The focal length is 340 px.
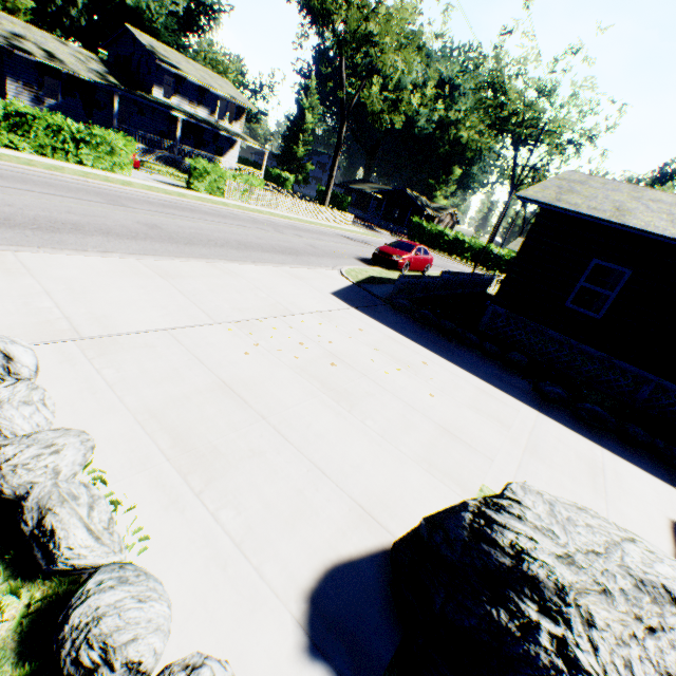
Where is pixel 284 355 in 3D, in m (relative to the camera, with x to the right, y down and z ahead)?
(-0.96, 0.31, 6.07)

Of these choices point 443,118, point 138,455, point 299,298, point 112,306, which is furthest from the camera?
point 443,118

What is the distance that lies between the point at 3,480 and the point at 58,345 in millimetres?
2484

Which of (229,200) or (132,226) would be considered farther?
(229,200)

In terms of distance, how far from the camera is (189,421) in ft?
12.8

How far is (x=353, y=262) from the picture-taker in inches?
674

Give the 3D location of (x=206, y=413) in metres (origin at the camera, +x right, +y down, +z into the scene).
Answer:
(-1.61, 0.92, 4.13)

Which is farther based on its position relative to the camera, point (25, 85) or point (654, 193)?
point (25, 85)

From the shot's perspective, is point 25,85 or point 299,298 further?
point 25,85

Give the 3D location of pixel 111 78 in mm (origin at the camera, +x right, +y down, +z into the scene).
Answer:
(-19628, -22464, 29281)

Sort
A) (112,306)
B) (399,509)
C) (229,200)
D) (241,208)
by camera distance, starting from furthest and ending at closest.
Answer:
(229,200), (241,208), (112,306), (399,509)

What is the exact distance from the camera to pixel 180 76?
1271 inches

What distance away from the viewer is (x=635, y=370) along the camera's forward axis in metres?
10.1

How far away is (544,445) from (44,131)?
837 inches

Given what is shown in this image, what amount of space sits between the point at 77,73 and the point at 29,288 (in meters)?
32.6

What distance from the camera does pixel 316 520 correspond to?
130 inches

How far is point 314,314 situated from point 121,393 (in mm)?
5060

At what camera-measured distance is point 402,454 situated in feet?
15.2

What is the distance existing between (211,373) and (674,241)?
441 inches

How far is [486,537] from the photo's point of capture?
2.43 m

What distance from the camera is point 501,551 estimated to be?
7.58 ft

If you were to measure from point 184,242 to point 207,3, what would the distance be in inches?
2077

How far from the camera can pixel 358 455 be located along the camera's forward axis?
433 cm
